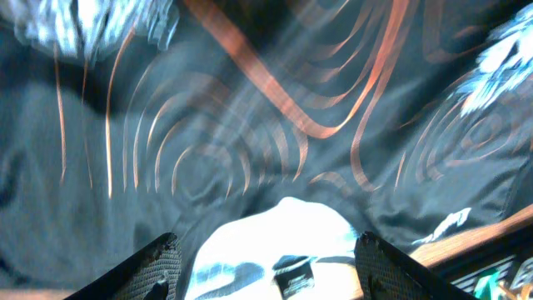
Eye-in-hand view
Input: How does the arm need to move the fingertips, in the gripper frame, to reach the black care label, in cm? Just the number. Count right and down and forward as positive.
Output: 2, 13, 9
